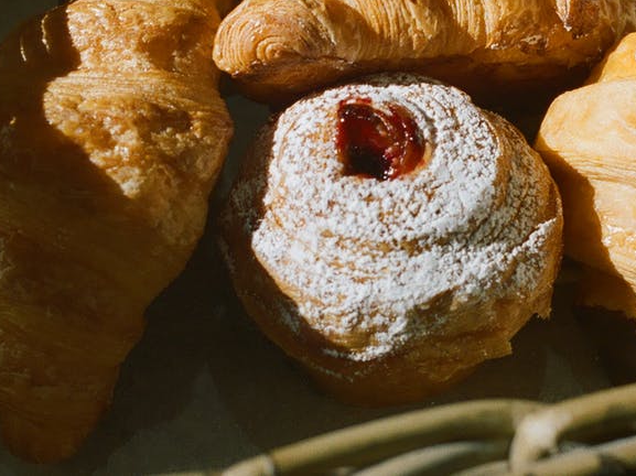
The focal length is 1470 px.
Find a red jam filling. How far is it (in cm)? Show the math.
Pixel: (377, 139)
Edges: (338, 116), (419, 162)
Apparent size = √((419 − 338)² + (162 − 116)²) = 93 px
Real size ≈ 2.6 cm
Distance from the camera = focal length × real size ÷ apparent size = 1470 × 2.6 ÷ 93 = 41.1 cm
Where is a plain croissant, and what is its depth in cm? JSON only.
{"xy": [79, 180], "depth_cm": 40.2}
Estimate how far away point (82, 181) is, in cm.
40.3
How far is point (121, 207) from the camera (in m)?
0.403
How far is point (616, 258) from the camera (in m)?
0.426
